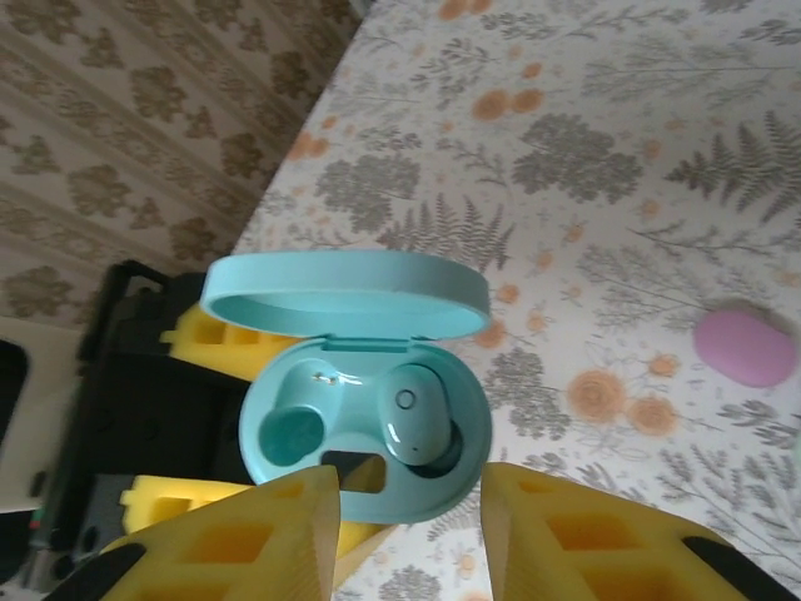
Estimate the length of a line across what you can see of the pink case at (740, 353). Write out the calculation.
Real size ≈ 4.4 cm
Opposite edges: (728, 377), (760, 319)
Size in the image = √((760 − 728)² + (377 − 319)²) = 66 px
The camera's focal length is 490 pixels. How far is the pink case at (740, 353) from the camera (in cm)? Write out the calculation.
Distance from the camera = focal length × real size / size in the image = 490 × 4.4 / 66 = 32.7 cm
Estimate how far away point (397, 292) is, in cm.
8.0
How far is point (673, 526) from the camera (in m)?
0.07
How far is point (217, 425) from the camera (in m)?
0.17
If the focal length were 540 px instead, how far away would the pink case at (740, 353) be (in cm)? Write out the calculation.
Distance from the camera = focal length × real size / size in the image = 540 × 4.4 / 66 = 36.0 cm
